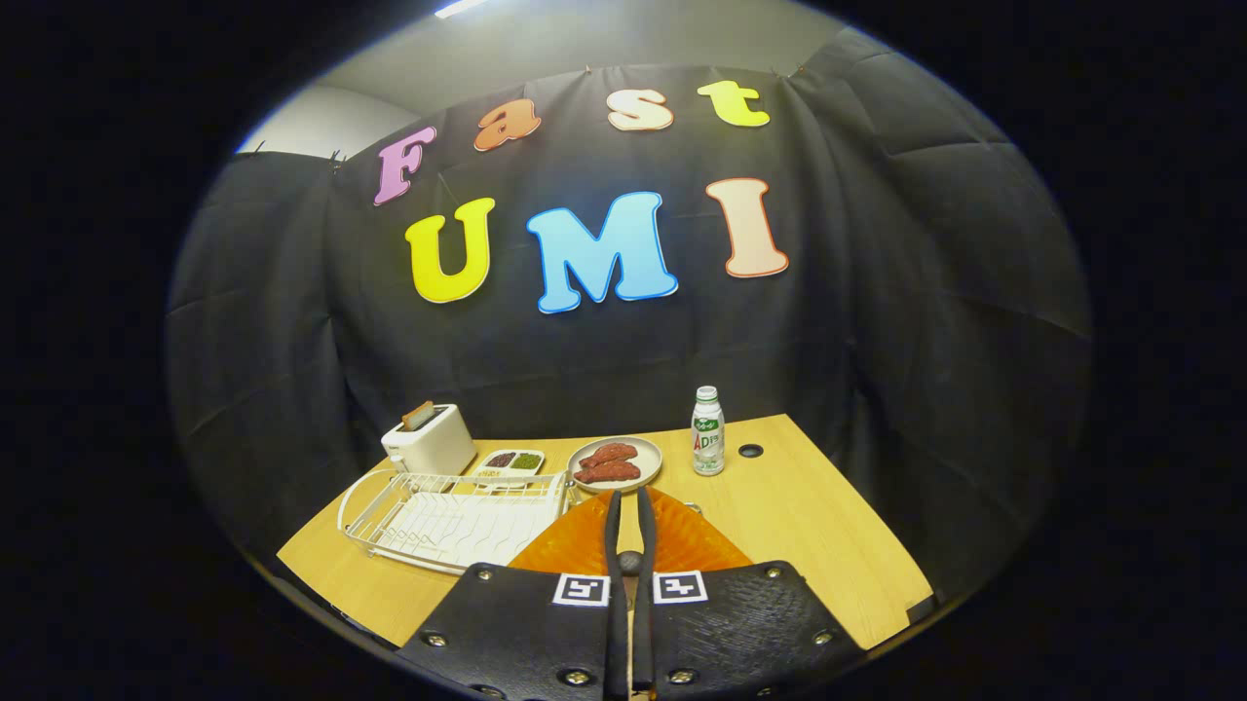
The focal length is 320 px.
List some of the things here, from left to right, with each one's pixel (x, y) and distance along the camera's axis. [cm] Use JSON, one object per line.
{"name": "yellow letter U", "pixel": [431, 281], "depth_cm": 75.9}
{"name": "white toaster", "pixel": [442, 445], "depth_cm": 62.2}
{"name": "white dish rack", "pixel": [450, 524], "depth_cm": 45.8}
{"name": "brown sausage", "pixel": [610, 452], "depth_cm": 68.0}
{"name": "brown sausage", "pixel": [613, 470], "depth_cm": 61.2}
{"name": "blue letter M", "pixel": [628, 236], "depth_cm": 71.9}
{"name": "round plate", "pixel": [649, 460], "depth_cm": 65.6}
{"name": "white bottle", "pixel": [707, 431], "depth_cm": 54.9}

